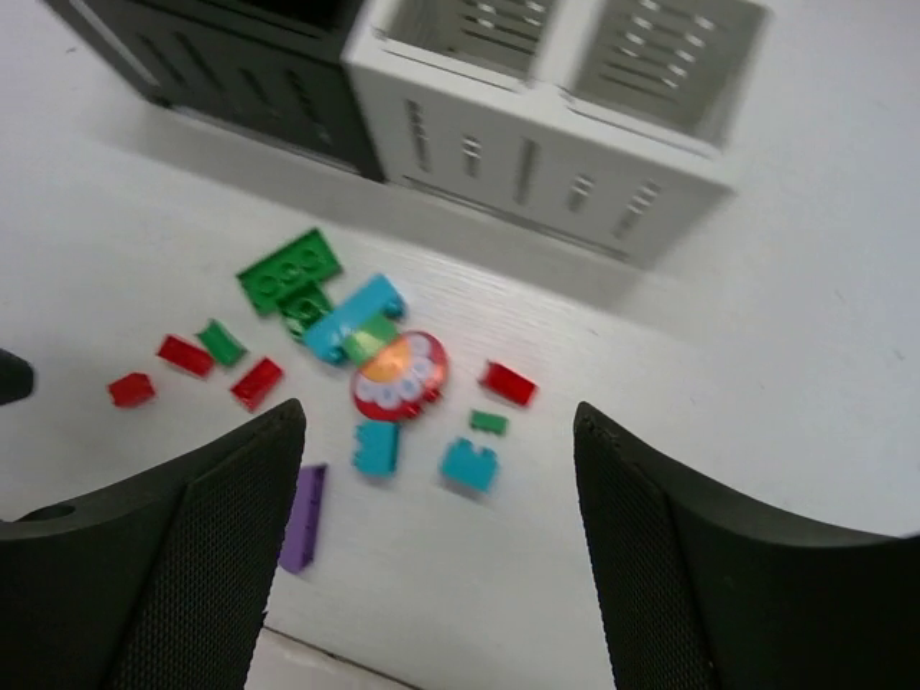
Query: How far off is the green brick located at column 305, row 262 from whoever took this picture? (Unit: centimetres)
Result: approx. 37.6 cm
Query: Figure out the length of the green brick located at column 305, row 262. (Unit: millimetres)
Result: approx. 63 mm
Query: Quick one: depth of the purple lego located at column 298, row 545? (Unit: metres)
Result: approx. 0.330 m
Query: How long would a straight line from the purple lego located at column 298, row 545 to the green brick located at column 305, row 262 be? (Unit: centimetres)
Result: approx. 18.0 cm
